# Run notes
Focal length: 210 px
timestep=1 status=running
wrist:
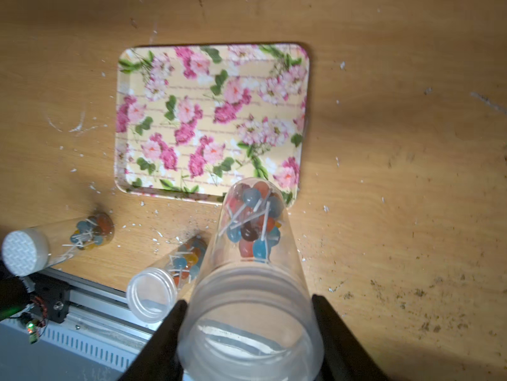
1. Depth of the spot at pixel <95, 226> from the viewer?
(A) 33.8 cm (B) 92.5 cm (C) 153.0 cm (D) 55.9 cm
A
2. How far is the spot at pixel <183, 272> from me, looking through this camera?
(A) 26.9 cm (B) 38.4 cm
A
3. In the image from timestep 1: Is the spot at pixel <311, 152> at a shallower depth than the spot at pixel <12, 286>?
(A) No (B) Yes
B
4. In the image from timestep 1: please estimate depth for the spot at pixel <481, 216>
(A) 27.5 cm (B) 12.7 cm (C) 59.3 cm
A
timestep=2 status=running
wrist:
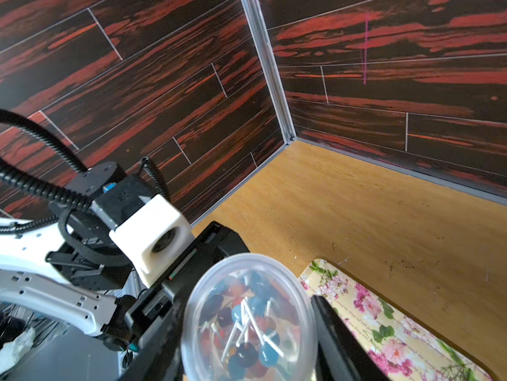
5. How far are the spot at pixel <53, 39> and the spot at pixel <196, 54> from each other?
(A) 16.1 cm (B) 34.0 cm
B
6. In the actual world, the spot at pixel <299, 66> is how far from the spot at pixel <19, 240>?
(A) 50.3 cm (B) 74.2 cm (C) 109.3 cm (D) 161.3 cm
B
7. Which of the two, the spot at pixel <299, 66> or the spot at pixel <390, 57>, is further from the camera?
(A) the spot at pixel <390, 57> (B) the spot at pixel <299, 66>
B
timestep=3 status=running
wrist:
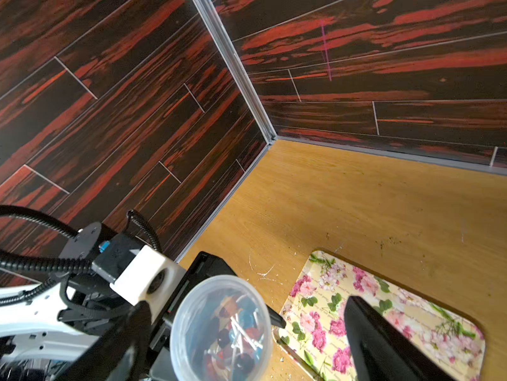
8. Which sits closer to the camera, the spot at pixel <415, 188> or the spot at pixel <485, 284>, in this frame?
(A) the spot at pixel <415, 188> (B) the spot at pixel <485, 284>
B
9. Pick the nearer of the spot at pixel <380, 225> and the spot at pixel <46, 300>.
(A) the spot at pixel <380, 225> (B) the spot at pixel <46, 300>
B
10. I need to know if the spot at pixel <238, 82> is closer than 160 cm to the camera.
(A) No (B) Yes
B
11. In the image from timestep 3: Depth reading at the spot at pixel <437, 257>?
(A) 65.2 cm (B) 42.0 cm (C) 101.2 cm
B
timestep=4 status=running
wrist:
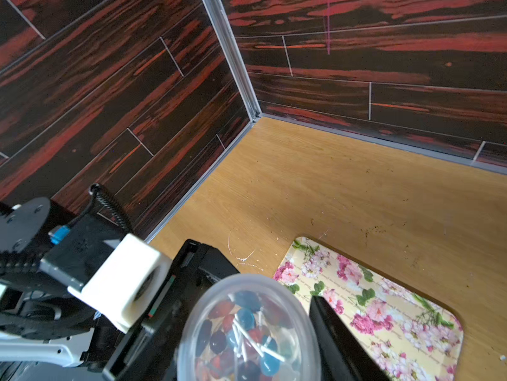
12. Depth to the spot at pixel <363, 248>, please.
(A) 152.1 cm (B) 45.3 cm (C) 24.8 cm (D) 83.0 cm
B
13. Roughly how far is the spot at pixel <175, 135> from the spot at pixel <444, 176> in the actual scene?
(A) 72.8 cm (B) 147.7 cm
A
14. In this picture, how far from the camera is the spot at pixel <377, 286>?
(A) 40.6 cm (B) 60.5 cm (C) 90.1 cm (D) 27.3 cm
A
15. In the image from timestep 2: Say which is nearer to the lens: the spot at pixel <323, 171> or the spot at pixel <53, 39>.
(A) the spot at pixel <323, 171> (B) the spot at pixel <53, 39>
B
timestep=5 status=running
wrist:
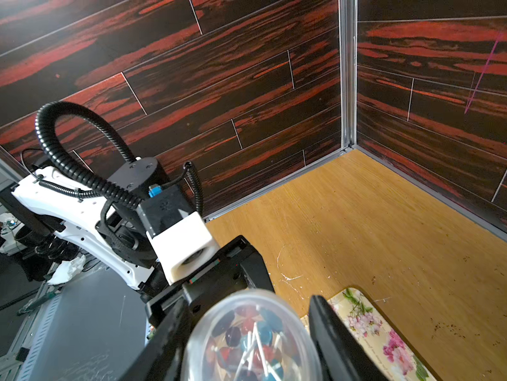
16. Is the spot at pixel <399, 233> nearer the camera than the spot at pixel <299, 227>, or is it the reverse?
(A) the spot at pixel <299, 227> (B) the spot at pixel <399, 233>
B
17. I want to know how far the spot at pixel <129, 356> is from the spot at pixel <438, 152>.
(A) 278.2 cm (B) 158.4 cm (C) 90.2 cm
C
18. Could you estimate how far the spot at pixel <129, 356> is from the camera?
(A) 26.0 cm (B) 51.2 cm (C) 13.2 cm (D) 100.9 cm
B
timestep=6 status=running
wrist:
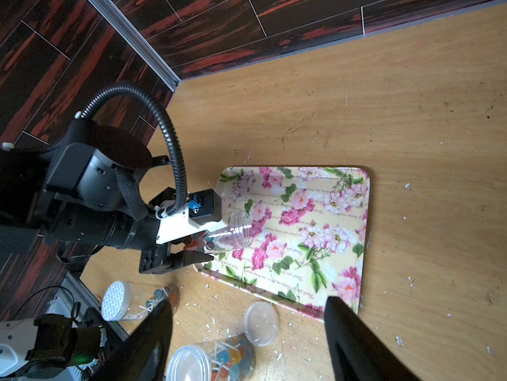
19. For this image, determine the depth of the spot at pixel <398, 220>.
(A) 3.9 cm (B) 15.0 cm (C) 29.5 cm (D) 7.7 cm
C
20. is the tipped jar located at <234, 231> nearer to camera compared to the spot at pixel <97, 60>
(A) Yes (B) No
A
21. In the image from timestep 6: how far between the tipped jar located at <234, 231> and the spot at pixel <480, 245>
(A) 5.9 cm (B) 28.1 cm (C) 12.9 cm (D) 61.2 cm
B
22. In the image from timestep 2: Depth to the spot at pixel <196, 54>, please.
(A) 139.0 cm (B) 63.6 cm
B
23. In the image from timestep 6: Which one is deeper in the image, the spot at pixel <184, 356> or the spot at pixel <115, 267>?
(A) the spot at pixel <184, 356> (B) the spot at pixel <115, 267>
B
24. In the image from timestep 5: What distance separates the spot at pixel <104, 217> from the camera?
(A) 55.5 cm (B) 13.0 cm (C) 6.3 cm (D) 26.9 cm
D
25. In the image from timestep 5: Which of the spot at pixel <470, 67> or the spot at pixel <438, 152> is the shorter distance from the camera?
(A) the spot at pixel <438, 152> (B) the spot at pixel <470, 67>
B
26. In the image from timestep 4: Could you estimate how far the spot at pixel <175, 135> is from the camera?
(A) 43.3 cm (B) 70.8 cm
B
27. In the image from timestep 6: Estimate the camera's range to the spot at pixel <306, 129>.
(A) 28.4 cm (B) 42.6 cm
B
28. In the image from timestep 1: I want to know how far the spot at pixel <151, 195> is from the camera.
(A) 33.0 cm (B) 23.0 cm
A
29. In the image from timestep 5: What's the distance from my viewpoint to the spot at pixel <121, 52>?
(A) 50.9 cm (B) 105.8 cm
A
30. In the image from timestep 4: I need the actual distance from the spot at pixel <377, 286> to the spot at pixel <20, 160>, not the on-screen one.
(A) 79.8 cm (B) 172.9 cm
A
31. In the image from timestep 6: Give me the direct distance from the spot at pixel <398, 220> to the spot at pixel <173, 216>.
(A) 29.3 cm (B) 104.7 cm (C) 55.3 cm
A
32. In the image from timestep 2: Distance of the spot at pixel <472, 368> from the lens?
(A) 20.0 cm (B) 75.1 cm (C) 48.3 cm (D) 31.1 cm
D
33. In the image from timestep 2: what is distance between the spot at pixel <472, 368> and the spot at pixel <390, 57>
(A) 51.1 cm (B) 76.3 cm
A
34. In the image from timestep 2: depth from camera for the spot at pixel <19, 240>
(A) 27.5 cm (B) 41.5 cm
A
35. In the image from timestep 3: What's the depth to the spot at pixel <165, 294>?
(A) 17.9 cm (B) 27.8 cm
A
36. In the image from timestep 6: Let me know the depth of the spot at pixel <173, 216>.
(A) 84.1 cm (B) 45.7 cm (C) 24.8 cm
C
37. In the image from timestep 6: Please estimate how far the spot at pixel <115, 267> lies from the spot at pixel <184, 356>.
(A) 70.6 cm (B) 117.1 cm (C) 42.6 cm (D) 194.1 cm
C
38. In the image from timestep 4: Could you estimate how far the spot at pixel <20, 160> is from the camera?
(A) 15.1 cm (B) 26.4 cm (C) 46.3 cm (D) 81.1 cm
C
